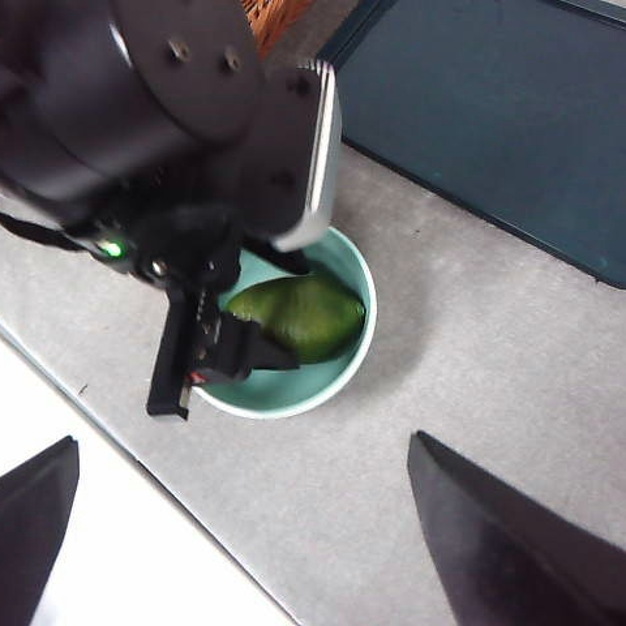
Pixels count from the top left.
L/R offset from the gripper to the avocado at (301,317): Right by 3 centimeters
the bowl at (364,342) L/R of the jaws: Right
the avocado at (301,317) approach depth from fingertips: 20 centimeters
